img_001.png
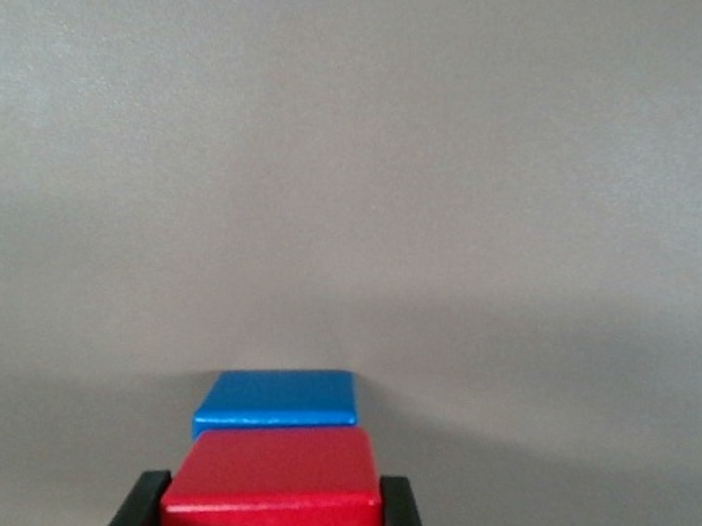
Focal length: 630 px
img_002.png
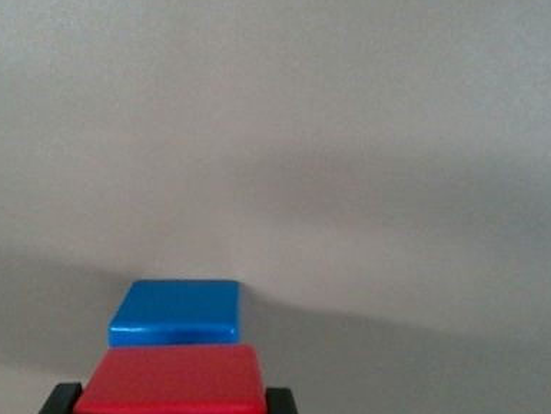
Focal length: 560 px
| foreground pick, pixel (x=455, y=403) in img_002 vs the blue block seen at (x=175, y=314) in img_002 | The blue block seen at (x=175, y=314) in img_002 |
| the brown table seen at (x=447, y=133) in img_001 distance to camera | 22.6 cm |
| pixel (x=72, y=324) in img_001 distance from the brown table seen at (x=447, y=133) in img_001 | 15.4 cm |
